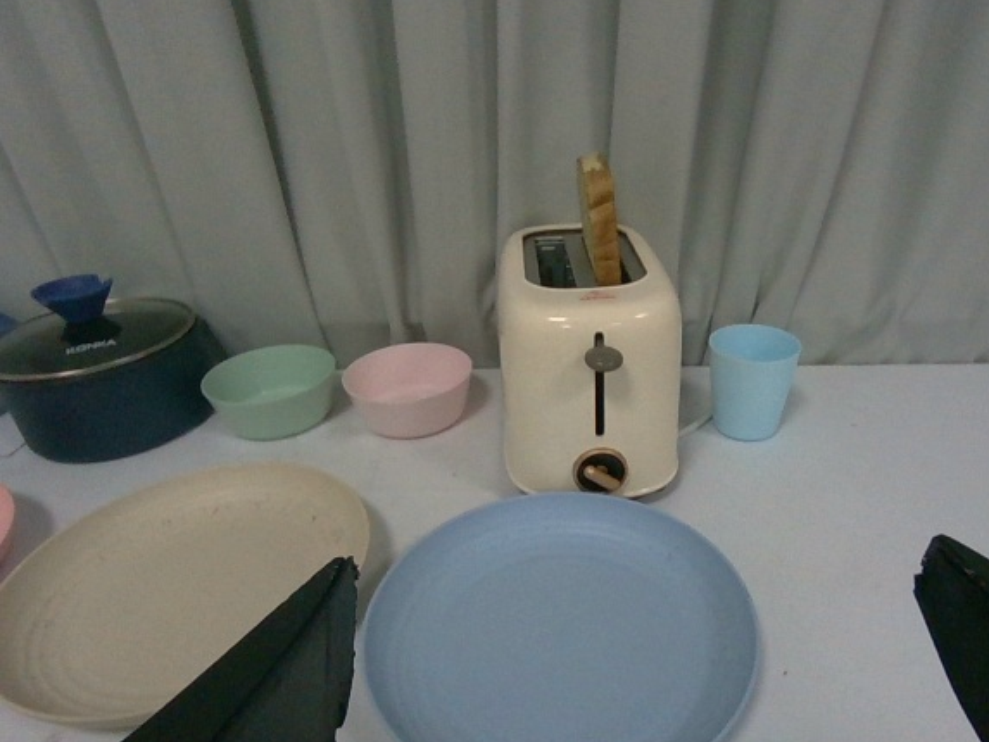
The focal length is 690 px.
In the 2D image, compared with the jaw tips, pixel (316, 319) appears higher.
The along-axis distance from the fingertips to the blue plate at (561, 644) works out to 8.1 inches.
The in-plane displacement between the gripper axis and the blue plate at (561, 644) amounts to 0.1 inches to the left and 10.1 inches down.
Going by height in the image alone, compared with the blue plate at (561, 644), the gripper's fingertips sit higher.
